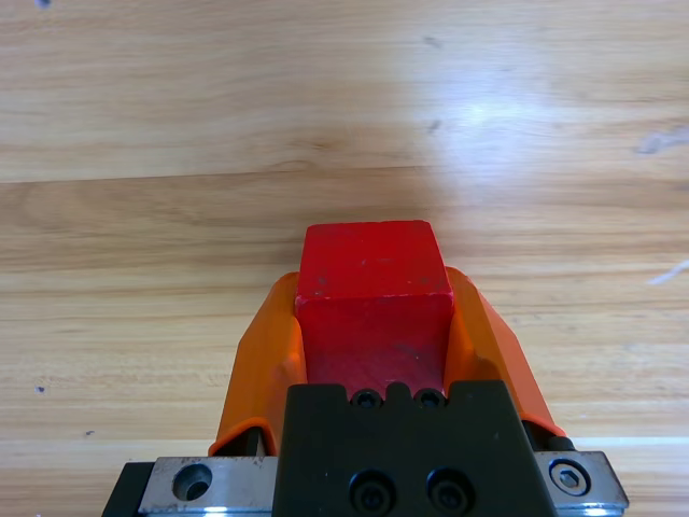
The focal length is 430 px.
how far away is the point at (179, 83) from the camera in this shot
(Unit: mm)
Approx. 126 mm.

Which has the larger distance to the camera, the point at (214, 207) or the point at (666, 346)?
The point at (666, 346).

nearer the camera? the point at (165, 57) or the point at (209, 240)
The point at (165, 57).

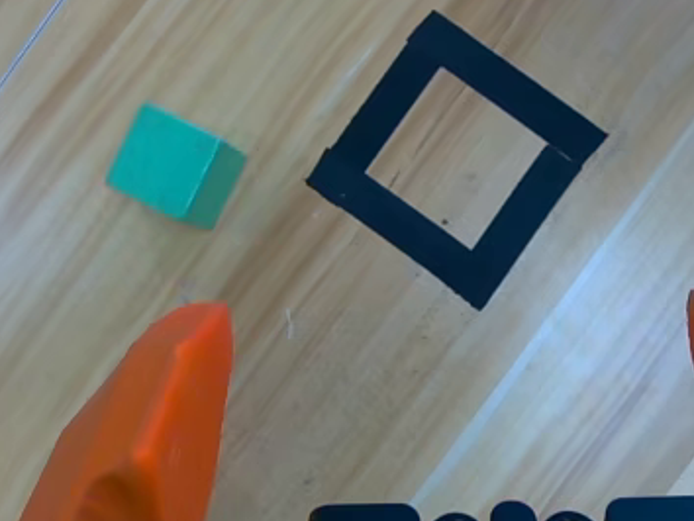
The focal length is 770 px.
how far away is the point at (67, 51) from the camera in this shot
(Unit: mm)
Approx. 395 mm.

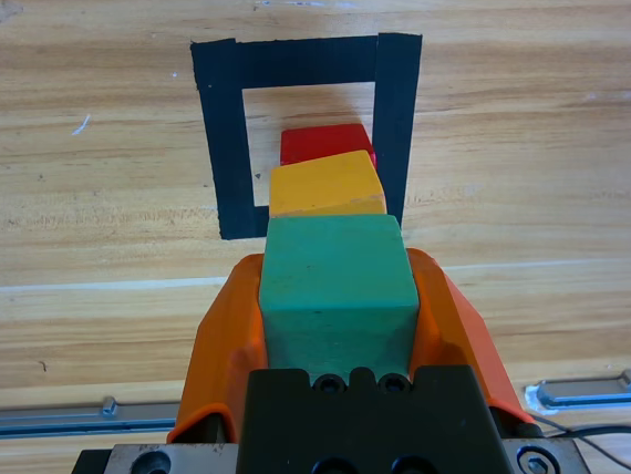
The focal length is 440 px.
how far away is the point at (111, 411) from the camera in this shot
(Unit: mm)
Approx. 311 mm.

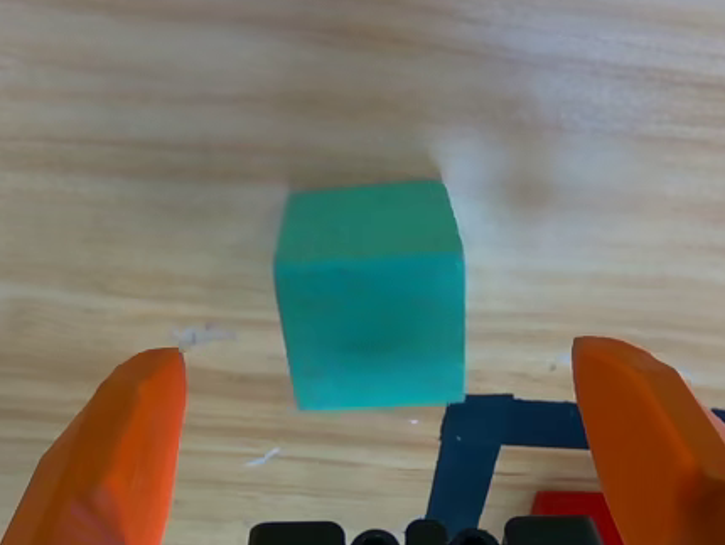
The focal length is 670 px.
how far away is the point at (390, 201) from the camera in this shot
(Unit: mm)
Approx. 164 mm.

